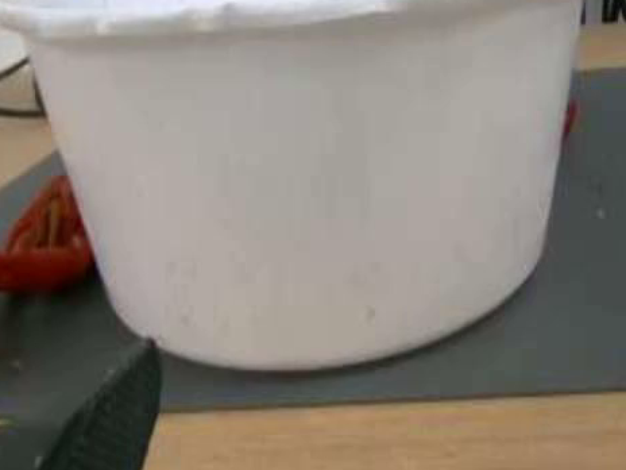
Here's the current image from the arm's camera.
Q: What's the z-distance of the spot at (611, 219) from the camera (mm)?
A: 284 millimeters
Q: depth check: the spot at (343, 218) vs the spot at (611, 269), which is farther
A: the spot at (611, 269)
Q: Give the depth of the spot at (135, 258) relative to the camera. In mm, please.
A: 214 millimeters
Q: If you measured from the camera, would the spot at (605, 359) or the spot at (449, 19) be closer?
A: the spot at (449, 19)
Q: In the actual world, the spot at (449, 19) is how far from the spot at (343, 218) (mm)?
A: 49 millimeters
